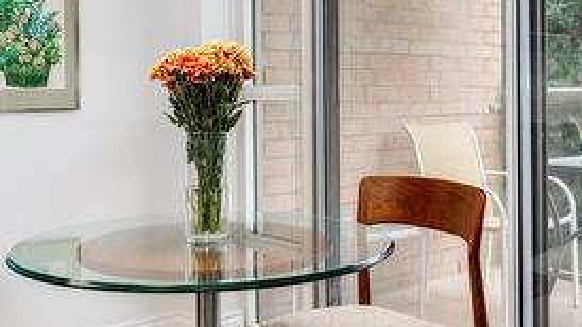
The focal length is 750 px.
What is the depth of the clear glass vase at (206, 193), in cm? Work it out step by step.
Edge pixels: (206, 130), (206, 241)
Physical size ≈ 28.7 cm
Size in the image = 241 - 130 = 111 px
Depth = focal length × physical size / size in the image = 750 × 28.7 / 111 = 193.9 cm
